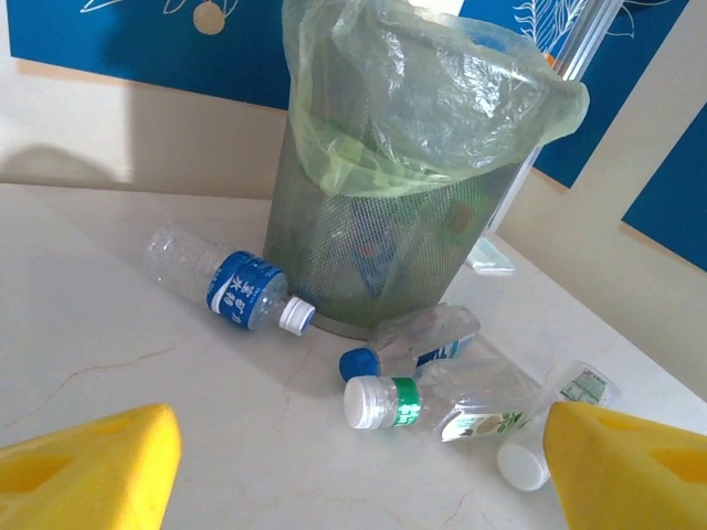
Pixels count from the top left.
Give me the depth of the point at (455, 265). About 0.44 metres.
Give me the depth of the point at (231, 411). About 0.33 metres.
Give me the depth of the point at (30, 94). About 0.47 metres.
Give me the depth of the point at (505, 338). About 0.54 metres.
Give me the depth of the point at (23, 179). About 0.51 metres.
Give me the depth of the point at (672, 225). About 0.66 metres.
